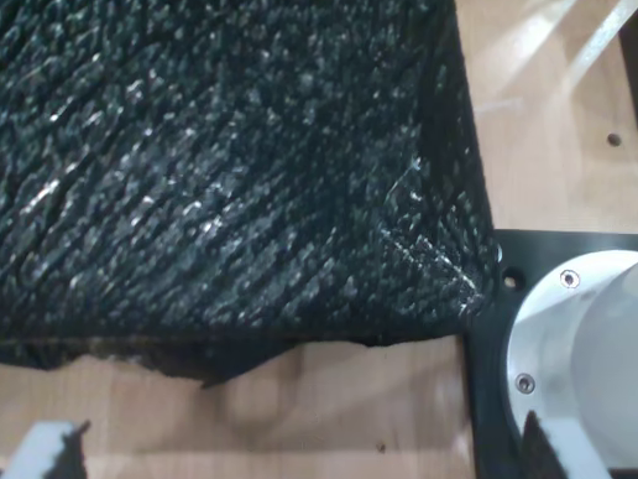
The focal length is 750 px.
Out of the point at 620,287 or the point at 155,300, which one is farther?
the point at 620,287

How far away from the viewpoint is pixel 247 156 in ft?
0.802

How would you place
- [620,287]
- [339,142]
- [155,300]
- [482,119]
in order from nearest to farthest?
[155,300]
[339,142]
[620,287]
[482,119]

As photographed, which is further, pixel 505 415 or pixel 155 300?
pixel 505 415

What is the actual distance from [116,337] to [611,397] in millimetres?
171

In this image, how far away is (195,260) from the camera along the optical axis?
0.231 meters

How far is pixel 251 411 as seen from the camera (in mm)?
319

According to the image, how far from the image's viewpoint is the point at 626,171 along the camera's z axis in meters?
0.386

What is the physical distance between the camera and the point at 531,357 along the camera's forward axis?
12.80 inches

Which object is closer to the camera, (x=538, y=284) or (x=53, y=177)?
(x=53, y=177)

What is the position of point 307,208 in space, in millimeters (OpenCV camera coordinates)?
(-4, -10, 242)

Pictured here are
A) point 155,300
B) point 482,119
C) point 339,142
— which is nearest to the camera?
point 155,300

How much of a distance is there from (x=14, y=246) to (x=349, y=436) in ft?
0.535

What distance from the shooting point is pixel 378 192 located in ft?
0.817

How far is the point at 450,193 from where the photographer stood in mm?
257

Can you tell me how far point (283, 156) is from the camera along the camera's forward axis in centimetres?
24.7

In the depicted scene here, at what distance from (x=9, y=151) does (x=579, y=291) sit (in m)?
0.243

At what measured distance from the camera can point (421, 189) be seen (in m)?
0.253

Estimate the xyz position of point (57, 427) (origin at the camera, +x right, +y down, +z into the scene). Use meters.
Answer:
(-0.042, 0.030, 0.122)

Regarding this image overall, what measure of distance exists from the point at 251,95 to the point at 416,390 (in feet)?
0.504

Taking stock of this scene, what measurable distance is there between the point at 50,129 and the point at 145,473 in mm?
146

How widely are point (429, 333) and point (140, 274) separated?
3.70 inches

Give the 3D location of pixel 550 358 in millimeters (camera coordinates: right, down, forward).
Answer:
(100, 51, 325)
